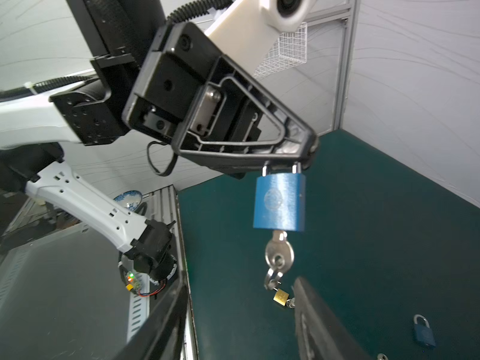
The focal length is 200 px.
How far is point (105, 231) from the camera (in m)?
0.385
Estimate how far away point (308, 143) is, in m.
0.092
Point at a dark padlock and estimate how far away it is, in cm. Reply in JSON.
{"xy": [423, 331], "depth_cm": 34.0}
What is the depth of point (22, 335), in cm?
45.5
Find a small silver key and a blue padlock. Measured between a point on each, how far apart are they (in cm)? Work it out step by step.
Small silver key: at (279, 254), depth ≈ 9.4 cm
Blue padlock: at (281, 189), depth ≈ 9.3 cm
Offset in the image plane ≈ 2.8 cm
Depth offset = 9.4 - 9.3 = 0.1 cm
Straight-line distance = √(offset in the image plane² + depth offset²) = √(2.8² + 0.1²) = 2.8 cm
